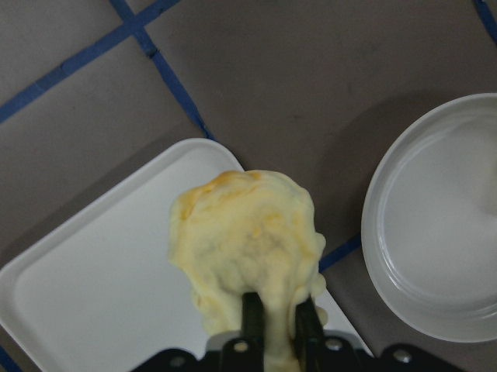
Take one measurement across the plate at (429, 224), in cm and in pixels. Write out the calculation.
Real size ≈ 17.6 cm
Opposite edges: (429, 111), (429, 335)
Size in the image = 335 − 111 = 224 px
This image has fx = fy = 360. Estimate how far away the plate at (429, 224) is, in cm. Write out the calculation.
Depth = focal length × real size ÷ size in the image = 360 × 17.6 ÷ 224 = 28.3 cm
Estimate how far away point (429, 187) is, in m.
0.291
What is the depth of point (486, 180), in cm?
29.4
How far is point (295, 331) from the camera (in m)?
0.144
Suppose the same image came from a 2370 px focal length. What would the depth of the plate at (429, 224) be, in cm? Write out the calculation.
Depth = focal length × real size ÷ size in the image = 2370 × 17.6 ÷ 224 = 186.2 cm
